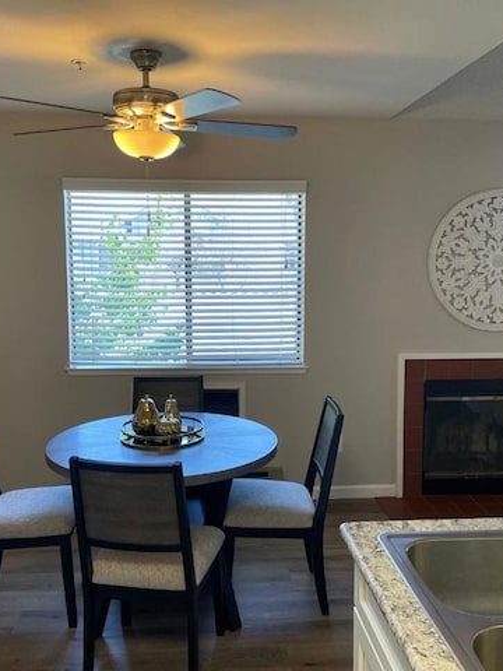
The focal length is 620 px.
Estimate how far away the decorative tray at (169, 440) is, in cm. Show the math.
Edge pixels: (119, 436), (204, 430)
Physical span ≈ 39.0 cm
Span in the image = √((204 - 119)² + (436 - 430)²) = 85 px
Distance from the camera = focal length · physical span / span in the image = 620 · 39.0 / 85 = 284.5 cm
